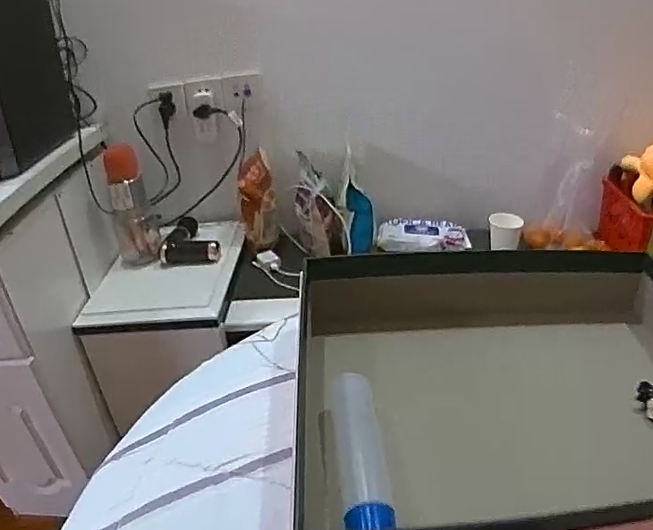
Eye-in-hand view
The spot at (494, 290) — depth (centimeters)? 40.4 cm.
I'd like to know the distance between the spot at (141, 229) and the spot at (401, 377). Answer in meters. 0.884 m.
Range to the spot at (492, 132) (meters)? 1.149 m.
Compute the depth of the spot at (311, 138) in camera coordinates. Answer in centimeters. 118.4 cm.
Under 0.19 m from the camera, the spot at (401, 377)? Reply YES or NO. NO.
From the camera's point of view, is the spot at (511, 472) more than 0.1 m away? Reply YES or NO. YES.
